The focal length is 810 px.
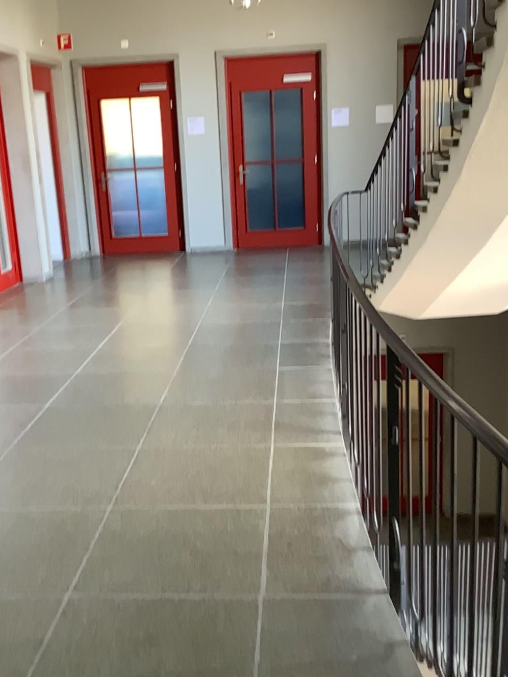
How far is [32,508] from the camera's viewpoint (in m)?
3.49

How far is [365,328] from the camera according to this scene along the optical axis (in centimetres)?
342

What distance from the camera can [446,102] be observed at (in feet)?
14.9

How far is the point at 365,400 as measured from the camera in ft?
10.9

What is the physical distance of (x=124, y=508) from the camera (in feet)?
11.4

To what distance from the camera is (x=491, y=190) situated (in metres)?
4.81

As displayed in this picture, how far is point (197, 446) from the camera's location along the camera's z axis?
414 cm

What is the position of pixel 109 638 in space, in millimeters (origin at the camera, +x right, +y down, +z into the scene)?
(-462, 956, 2583)

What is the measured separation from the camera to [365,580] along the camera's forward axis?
9.55ft

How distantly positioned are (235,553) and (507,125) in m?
2.61

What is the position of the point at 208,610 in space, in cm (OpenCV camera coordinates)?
(-15, 91, 272)

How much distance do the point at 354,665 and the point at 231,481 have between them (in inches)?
55.0

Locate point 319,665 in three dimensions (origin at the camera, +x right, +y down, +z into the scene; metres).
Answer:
(0.20, 0.98, 2.44)

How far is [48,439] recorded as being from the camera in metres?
4.26
